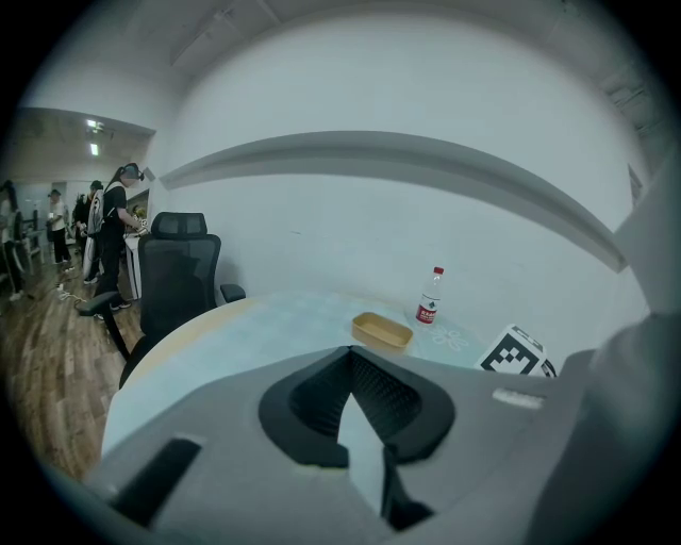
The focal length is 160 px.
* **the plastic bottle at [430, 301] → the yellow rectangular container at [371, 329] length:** 0.216 m
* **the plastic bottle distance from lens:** 0.491 m
